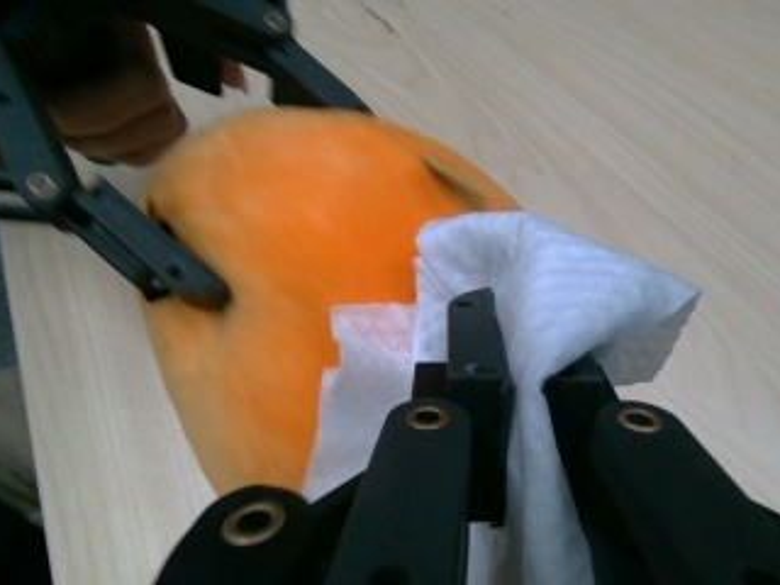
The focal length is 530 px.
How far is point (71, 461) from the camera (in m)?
0.20
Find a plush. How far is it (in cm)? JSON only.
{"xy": [296, 193], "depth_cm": 13.3}
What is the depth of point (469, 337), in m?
0.09
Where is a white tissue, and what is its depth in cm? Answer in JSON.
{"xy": [586, 301], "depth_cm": 9.2}
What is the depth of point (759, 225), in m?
0.26
